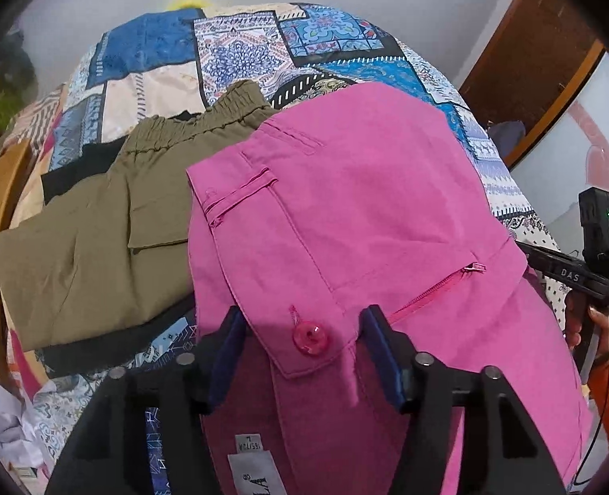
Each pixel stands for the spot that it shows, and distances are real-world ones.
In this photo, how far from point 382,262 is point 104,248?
0.207m

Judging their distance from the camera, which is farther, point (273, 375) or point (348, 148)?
point (348, 148)

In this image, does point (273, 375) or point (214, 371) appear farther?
point (273, 375)

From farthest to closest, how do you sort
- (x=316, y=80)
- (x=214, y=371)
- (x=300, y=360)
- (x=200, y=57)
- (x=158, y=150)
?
(x=200, y=57) → (x=316, y=80) → (x=158, y=150) → (x=300, y=360) → (x=214, y=371)

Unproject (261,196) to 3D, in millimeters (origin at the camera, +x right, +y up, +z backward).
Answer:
(-25, 30, -140)

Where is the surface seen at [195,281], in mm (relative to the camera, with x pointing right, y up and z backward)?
(-59, -18, -124)

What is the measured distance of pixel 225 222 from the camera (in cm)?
13.4

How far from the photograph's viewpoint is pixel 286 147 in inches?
6.17

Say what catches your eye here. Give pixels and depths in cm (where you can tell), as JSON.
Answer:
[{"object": "zipper", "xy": [440, 287], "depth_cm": 11.5}, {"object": "pink pants", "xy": [367, 214], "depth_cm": 13.3}, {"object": "pink button", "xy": [311, 337], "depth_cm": 9.7}, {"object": "white label", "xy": [255, 479]}, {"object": "dark garment", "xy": [71, 175]}]

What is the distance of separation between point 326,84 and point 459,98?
33.7 cm

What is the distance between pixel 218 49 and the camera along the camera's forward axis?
12.29 inches

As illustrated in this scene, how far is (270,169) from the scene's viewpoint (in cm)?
15.0

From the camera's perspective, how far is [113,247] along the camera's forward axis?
0.508 feet

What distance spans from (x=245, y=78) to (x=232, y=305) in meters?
0.382

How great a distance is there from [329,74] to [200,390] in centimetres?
32.4

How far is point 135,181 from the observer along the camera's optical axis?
0.186 metres

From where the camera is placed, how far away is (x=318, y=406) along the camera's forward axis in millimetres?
89

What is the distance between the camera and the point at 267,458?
0.078 m
